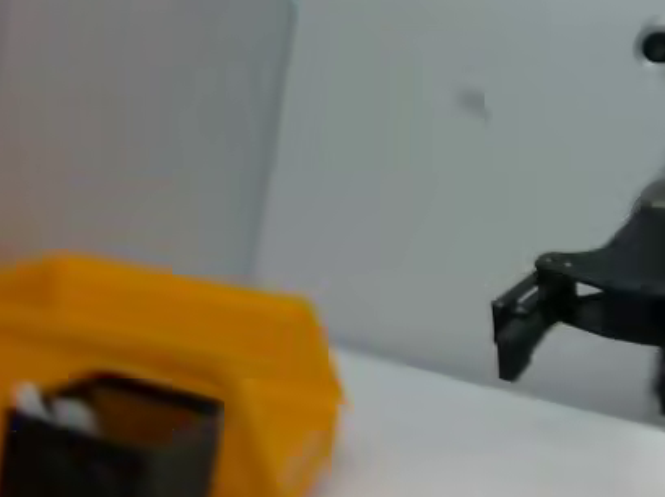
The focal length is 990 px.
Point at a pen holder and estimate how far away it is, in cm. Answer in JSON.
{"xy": [106, 455], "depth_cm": 41.3}
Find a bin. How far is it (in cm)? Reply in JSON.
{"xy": [139, 358], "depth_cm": 52.5}
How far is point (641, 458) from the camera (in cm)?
81.4
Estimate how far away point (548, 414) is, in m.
0.895
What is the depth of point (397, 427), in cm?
80.8
